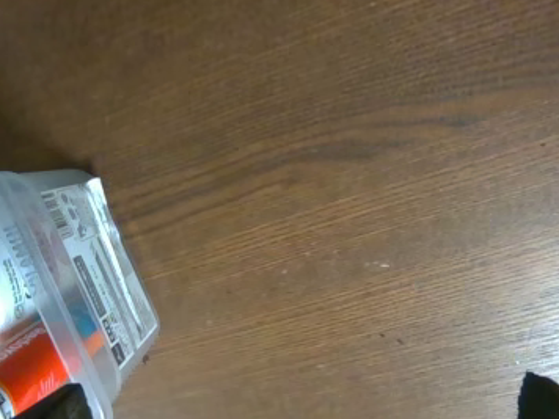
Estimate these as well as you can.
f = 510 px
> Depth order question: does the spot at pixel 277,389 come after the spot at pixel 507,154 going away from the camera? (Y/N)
Y
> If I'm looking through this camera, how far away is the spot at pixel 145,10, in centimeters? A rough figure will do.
28
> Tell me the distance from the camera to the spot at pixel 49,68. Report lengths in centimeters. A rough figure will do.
29
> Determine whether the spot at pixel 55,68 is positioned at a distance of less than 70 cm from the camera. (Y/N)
Y
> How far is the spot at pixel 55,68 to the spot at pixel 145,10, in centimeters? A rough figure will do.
6
